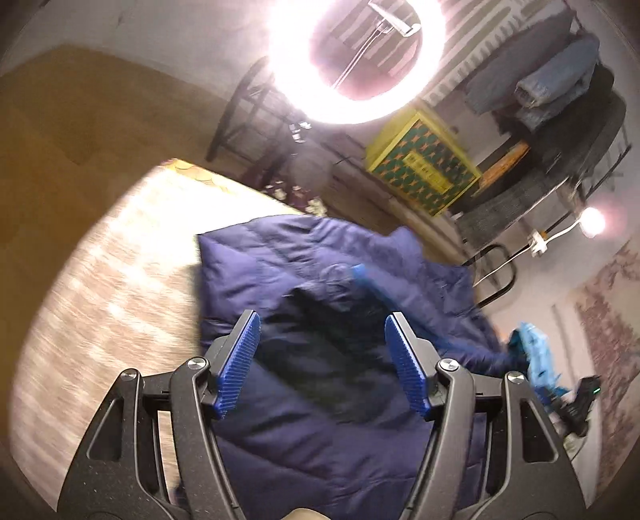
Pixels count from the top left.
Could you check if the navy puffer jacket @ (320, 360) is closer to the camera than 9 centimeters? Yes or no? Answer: no
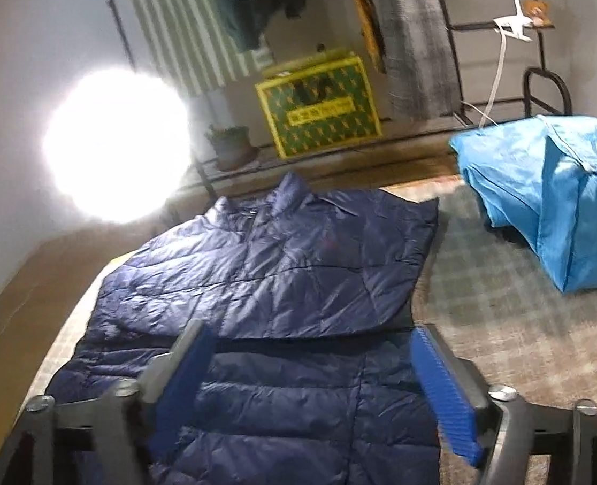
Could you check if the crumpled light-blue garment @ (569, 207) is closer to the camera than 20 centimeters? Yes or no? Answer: no
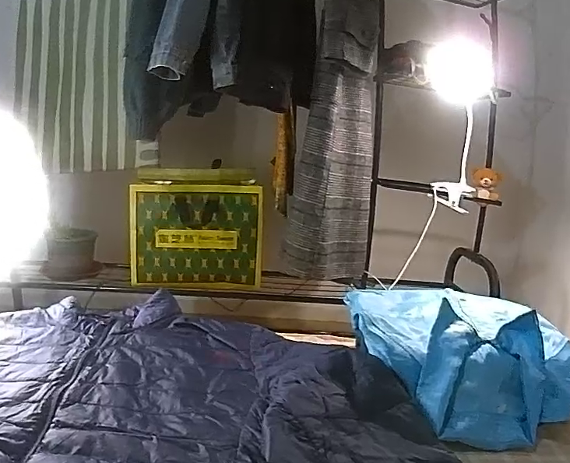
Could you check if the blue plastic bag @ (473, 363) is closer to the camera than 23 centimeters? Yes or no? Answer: no
